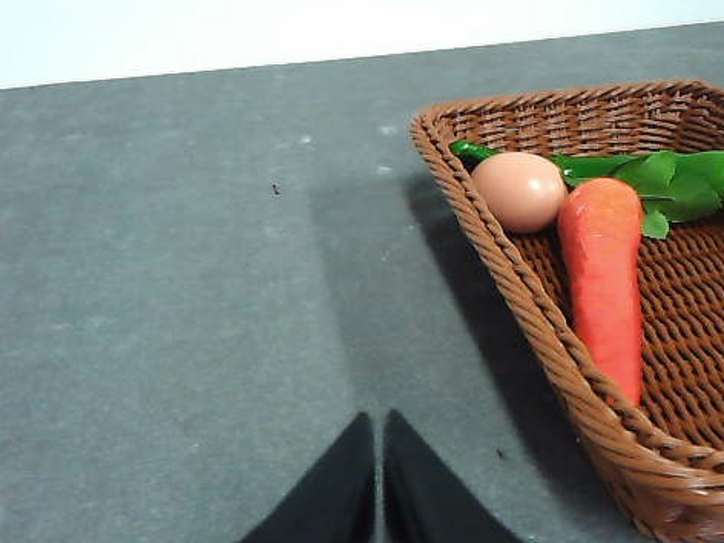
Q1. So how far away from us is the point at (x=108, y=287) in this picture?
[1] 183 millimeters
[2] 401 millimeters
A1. [2] 401 millimeters

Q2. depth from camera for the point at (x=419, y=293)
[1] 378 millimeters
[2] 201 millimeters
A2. [1] 378 millimeters

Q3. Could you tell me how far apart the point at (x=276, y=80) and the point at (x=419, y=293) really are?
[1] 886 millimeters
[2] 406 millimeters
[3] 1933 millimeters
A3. [2] 406 millimeters

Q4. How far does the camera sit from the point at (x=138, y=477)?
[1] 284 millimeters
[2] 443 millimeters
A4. [1] 284 millimeters

